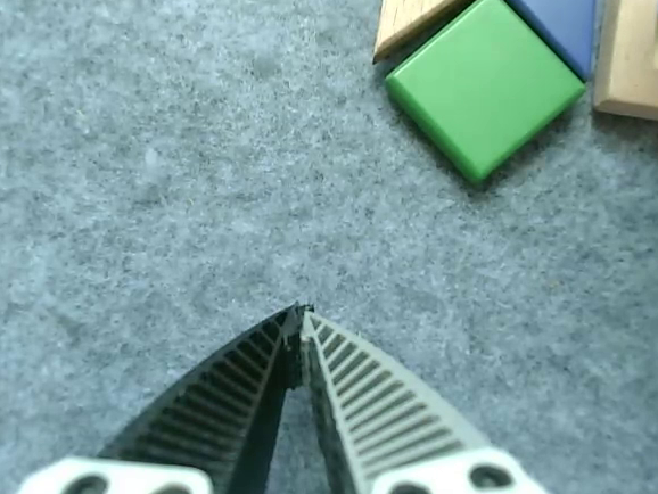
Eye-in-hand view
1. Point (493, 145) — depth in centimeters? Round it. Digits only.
13
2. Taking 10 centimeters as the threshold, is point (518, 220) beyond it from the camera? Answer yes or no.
yes
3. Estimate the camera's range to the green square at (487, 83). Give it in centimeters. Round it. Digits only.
13
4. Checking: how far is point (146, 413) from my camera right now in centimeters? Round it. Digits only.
9
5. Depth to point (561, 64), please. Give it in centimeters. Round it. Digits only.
13
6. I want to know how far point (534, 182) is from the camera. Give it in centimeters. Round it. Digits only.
13
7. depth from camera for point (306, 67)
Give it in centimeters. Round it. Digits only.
14
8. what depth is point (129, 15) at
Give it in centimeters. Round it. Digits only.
14
